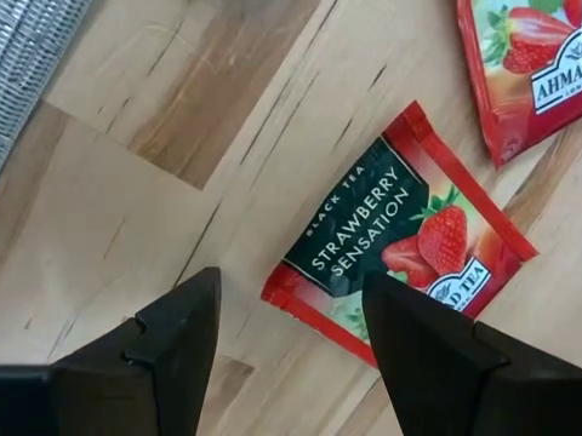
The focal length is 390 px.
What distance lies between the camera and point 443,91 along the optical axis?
0.106 m

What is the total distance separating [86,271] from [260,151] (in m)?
0.050

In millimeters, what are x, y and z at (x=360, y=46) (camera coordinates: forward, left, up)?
(95, -16, 41)

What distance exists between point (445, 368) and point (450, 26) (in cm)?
8.1

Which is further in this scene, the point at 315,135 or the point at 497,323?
the point at 497,323

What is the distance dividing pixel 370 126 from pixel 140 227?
0.063 m

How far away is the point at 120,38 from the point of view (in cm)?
7.7

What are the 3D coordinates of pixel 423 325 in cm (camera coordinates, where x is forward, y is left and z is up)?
(7.6, -2.5, -2.0)

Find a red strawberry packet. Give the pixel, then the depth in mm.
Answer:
(406, 236), 114 mm

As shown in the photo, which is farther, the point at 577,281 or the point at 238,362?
the point at 577,281

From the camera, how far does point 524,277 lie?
0.465ft

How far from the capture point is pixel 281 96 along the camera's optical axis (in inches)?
3.63

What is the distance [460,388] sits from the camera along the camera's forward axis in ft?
0.217

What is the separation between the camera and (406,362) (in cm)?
8.3

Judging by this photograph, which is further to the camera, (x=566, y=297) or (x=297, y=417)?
(x=566, y=297)

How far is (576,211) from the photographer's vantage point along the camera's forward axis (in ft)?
0.455

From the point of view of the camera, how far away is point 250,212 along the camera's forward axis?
0.325ft

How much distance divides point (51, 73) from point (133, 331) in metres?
0.053
